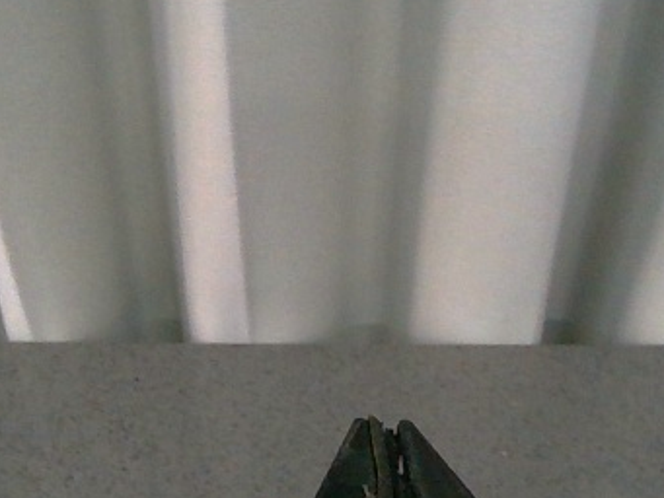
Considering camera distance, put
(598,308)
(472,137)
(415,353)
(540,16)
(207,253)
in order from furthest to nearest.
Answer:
(598,308) > (415,353) > (207,253) > (472,137) > (540,16)

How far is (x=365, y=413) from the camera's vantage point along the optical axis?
49.8cm

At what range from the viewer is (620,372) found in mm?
537

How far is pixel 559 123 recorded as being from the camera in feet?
1.512

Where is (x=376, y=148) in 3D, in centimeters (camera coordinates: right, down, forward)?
(2.9, -6.6, 51.8)

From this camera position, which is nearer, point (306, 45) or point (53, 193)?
point (306, 45)

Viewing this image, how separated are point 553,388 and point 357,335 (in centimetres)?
15.6

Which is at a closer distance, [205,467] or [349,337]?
[205,467]

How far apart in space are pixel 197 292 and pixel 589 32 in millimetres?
297

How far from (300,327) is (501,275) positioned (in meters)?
0.149

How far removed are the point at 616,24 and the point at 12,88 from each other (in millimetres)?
365

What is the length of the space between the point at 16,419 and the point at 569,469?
34.4 cm

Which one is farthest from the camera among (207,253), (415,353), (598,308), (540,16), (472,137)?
(598,308)

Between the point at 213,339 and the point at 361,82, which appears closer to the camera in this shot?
the point at 361,82

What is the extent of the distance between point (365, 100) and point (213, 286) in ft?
0.529

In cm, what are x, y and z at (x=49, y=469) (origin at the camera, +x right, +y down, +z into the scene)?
(-16.7, 13.1, 44.9)

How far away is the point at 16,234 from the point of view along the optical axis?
0.496 m

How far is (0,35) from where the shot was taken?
1.428 ft

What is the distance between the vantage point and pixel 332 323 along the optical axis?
58.4cm

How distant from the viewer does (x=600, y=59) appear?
1.449 feet

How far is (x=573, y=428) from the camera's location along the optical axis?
489mm

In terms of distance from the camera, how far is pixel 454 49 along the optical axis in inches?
17.85

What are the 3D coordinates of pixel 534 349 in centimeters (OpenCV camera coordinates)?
(14.4, 7.2, 55.7)
